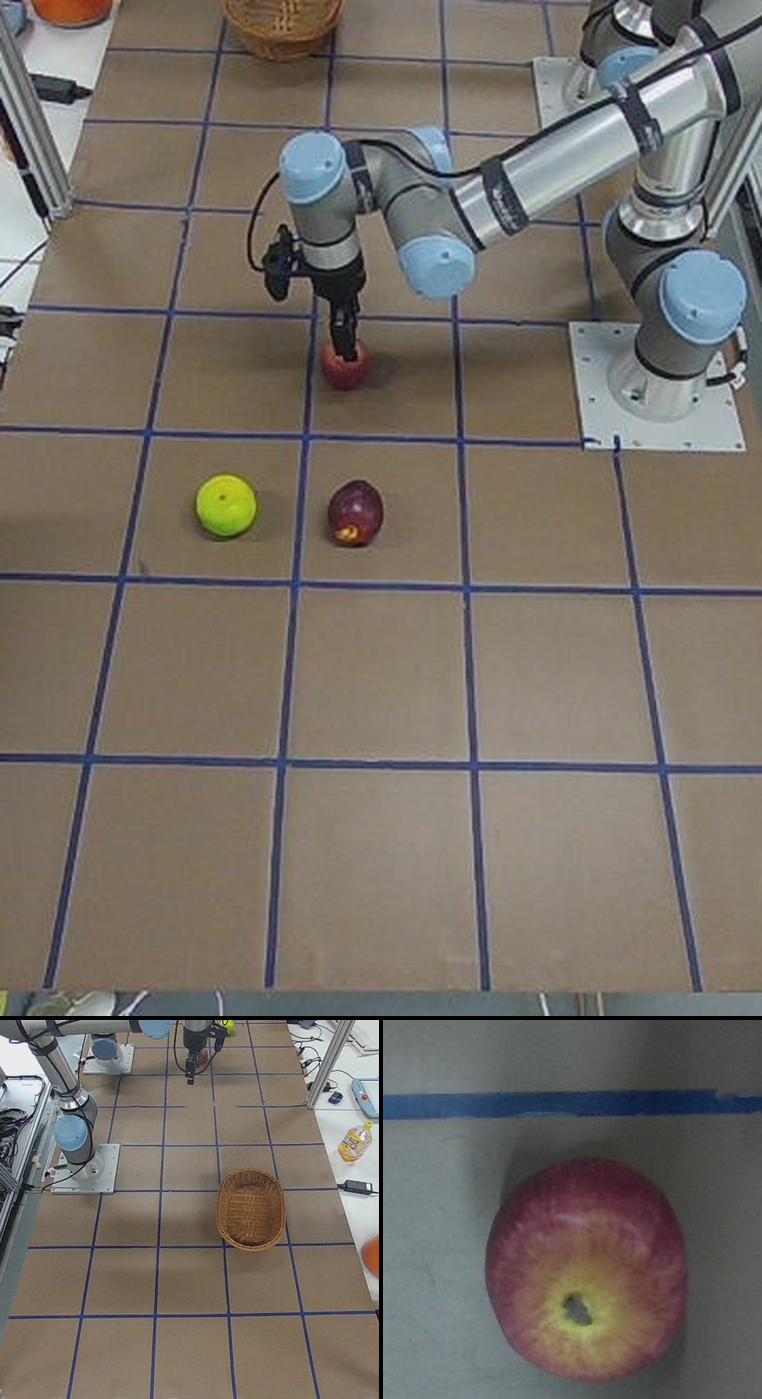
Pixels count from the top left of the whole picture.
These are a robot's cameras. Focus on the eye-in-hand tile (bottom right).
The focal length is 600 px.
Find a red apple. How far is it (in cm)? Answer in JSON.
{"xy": [588, 1268], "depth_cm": 19.5}
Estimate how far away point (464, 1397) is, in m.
0.277
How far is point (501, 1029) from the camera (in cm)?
23.1
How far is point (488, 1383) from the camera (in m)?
0.275
